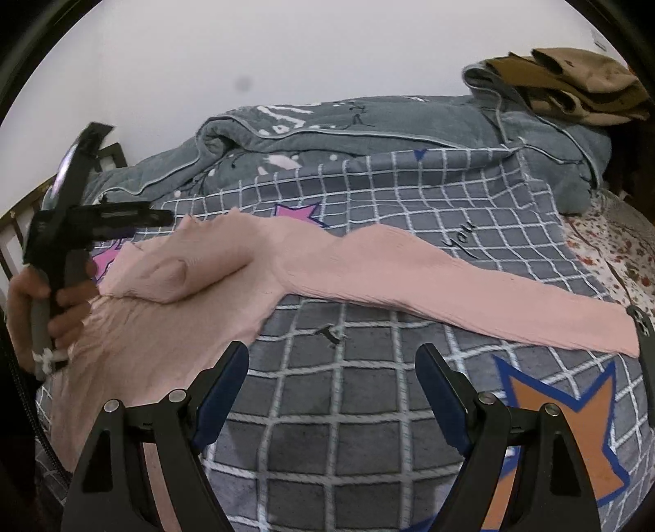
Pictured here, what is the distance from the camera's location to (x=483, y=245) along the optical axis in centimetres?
27.3

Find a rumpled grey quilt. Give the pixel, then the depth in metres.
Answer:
[369, 131], 0.408 metres

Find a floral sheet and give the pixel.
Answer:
(614, 246)

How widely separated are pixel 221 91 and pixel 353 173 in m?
0.73

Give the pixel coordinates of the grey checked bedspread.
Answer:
(369, 430)

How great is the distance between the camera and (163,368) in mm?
168

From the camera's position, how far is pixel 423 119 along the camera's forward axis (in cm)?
39.5

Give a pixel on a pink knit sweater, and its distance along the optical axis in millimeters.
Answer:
(172, 327), 213 millimeters

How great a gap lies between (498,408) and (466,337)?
0.370 feet

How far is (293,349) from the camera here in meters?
0.19

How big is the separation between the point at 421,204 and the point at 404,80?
540 millimetres

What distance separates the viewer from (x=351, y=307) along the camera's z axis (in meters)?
0.21

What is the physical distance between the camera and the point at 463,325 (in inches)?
6.76

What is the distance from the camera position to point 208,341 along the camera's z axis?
19.5 cm

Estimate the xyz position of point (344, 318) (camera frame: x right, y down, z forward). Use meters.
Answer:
(0.009, 0.032, 0.201)

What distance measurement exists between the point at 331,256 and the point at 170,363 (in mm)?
186

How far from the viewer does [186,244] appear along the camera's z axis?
0.36 meters

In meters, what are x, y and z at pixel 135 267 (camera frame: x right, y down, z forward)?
(-0.310, -0.017, 0.308)

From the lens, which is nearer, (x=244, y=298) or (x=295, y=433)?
(x=295, y=433)

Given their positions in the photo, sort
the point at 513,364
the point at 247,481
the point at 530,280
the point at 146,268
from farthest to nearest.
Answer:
the point at 146,268 > the point at 530,280 > the point at 513,364 > the point at 247,481

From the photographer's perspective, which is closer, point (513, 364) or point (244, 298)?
point (513, 364)
